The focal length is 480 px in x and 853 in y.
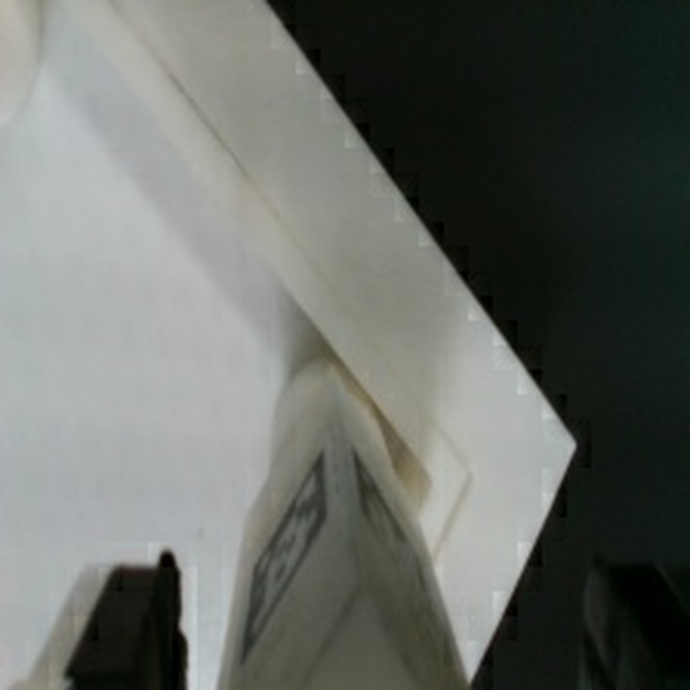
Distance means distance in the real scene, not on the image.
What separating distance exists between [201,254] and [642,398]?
138 mm

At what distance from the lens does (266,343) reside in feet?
0.460

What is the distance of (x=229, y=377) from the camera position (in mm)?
140

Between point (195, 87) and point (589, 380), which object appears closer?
point (195, 87)

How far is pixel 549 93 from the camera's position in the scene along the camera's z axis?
14.2 centimetres

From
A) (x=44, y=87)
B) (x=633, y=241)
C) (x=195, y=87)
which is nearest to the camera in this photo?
(x=195, y=87)

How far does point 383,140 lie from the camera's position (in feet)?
0.456

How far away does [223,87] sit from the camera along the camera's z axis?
10.8 cm

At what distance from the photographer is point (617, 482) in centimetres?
15.8

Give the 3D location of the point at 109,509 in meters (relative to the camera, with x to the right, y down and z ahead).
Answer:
(-0.070, 0.028, 0.142)

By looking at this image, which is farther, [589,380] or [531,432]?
[589,380]

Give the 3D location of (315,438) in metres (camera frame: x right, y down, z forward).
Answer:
(-0.007, 0.011, 0.093)

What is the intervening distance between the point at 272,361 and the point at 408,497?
46 mm

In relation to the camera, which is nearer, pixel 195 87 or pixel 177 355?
pixel 195 87

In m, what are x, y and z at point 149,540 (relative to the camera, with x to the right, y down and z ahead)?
(-0.059, 0.033, 0.144)

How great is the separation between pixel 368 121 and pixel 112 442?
0.089 meters

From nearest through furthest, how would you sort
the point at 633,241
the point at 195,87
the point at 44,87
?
the point at 195,87 < the point at 44,87 < the point at 633,241

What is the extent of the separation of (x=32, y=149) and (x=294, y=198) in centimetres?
7.4

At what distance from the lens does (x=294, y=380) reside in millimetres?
140

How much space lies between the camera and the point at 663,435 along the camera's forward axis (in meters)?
0.157

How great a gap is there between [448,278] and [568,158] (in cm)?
5.4

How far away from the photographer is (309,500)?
82mm

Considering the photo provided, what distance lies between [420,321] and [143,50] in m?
0.071
